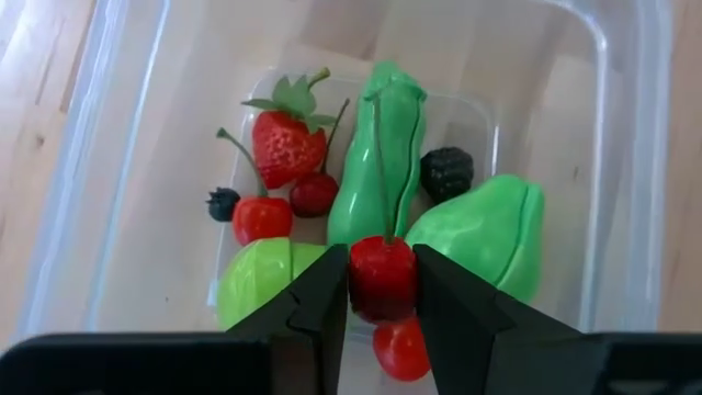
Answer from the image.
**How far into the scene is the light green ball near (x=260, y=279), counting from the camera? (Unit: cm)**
12.8 centimetres.

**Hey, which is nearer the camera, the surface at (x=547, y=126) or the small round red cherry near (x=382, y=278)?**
The small round red cherry near (x=382, y=278).

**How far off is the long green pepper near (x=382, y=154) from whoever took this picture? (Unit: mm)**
141 millimetres.

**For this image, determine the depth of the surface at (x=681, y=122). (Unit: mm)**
171 millimetres.

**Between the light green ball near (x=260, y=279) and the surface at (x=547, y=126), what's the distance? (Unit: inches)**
5.9 inches.

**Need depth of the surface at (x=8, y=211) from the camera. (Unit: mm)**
169 millimetres.

